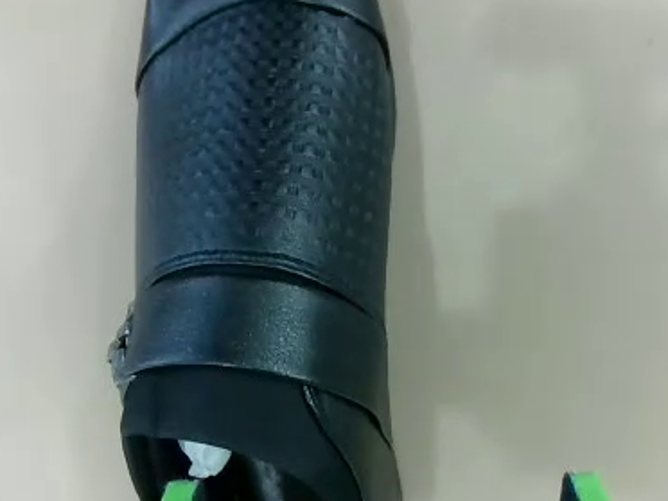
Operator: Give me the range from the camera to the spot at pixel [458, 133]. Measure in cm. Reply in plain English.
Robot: Roughly 21 cm from the viewpoint.
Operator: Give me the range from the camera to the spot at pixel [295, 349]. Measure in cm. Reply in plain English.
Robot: Roughly 15 cm from the viewpoint.
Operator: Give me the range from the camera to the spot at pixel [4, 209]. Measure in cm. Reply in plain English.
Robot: Roughly 26 cm from the viewpoint.
